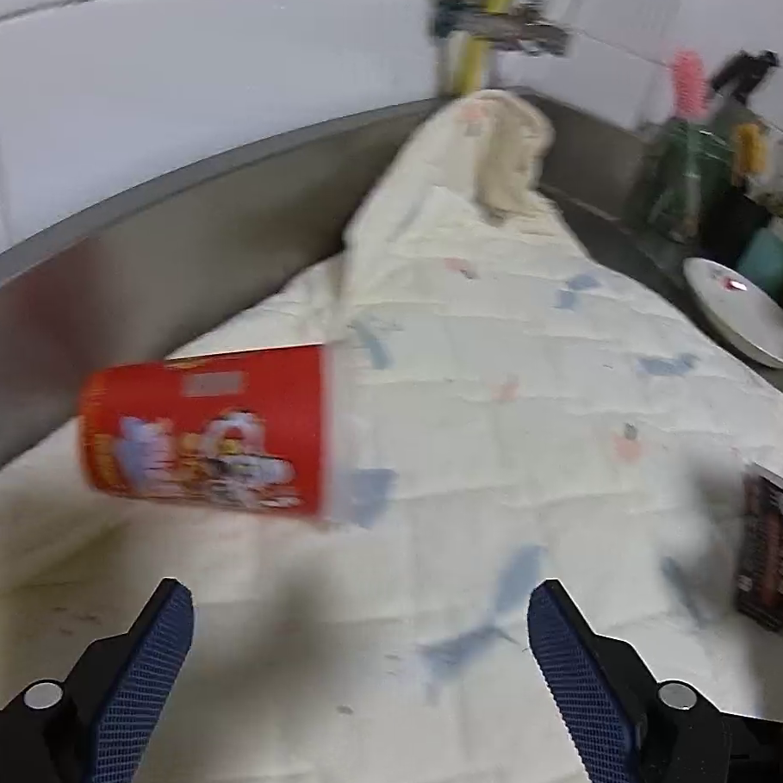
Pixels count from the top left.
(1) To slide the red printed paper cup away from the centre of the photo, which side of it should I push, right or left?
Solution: Right.
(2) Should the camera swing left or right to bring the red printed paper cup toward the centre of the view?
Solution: Left.
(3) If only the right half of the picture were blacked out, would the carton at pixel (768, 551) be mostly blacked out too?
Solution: Yes.
